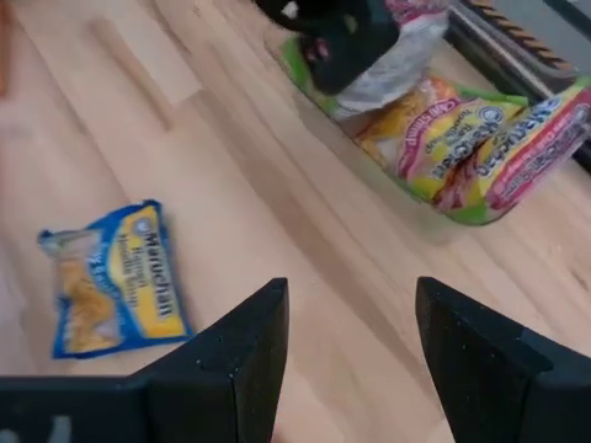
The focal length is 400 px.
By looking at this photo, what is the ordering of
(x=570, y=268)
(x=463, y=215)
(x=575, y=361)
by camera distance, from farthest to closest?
1. (x=570, y=268)
2. (x=463, y=215)
3. (x=575, y=361)

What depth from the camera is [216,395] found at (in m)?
0.05

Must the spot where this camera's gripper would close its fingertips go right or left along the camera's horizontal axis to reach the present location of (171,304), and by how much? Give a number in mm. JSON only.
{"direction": "left", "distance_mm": 128}

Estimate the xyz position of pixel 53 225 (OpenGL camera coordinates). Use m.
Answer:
(-0.255, -0.005, -0.435)

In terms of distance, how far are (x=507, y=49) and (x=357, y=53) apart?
0.903 ft

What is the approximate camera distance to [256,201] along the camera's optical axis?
41.6 centimetres

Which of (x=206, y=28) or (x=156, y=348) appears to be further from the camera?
(x=206, y=28)

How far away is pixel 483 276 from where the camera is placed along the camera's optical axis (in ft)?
1.20

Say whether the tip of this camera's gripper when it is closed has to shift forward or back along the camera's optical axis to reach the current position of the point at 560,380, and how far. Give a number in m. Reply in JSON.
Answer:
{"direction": "back", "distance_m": 0.055}

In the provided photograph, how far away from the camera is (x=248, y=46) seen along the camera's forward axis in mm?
477

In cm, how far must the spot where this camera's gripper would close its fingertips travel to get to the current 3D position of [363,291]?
27.5

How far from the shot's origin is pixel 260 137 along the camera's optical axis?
0.44m

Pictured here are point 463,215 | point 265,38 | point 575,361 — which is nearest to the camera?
point 575,361

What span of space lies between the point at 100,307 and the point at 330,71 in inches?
11.35

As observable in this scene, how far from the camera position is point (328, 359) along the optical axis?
361mm

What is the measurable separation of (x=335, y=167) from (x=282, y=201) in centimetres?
6.5

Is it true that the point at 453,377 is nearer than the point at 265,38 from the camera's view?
Yes

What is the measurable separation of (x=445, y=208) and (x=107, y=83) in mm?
410

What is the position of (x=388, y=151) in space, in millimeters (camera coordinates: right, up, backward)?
(86, 64, -363)

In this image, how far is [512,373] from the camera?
0.06 meters

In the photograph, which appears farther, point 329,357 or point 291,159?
point 291,159

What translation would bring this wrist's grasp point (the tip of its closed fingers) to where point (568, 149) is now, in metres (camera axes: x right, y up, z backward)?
(0.188, 0.073, -0.177)

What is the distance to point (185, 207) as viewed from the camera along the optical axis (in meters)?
0.42

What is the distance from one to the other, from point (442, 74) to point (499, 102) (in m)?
0.10

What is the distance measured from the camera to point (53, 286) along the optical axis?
1.361ft

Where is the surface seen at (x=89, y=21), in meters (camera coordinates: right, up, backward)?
(-0.259, 0.252, -0.516)

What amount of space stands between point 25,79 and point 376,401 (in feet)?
1.77
